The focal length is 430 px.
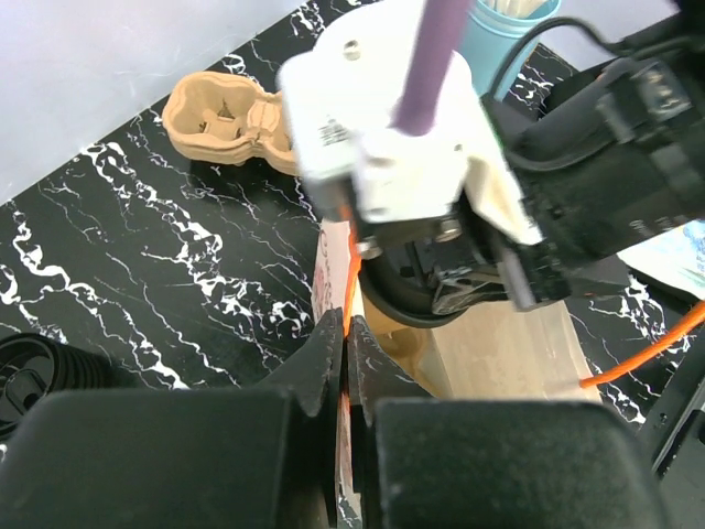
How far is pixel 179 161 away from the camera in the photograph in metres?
0.534

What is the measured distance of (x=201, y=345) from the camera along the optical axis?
46.3cm

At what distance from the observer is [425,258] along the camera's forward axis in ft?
0.828

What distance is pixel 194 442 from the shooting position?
0.112 ft

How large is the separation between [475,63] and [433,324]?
1.294ft

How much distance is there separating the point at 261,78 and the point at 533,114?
1.275 feet

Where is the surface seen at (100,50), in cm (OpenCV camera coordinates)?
(-27.0, -23.3, 45.3)

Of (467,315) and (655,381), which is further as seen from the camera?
(655,381)

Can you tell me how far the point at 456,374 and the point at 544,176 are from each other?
0.901ft

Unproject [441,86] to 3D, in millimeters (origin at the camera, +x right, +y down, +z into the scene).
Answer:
(15, -32, 75)

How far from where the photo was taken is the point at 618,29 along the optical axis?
2.035 feet

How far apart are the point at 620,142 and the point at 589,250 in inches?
1.52

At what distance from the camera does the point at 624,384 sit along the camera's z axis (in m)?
0.494

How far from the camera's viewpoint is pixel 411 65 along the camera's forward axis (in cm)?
7.2

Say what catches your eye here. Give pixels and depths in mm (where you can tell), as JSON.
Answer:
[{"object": "orange handle", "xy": [350, 281]}, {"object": "desk", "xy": [133, 254], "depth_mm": 489}]

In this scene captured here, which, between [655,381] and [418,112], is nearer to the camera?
[418,112]

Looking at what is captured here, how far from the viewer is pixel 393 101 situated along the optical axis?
95mm

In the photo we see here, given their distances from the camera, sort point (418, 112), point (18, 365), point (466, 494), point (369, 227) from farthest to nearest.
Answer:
1. point (18, 365)
2. point (369, 227)
3. point (418, 112)
4. point (466, 494)
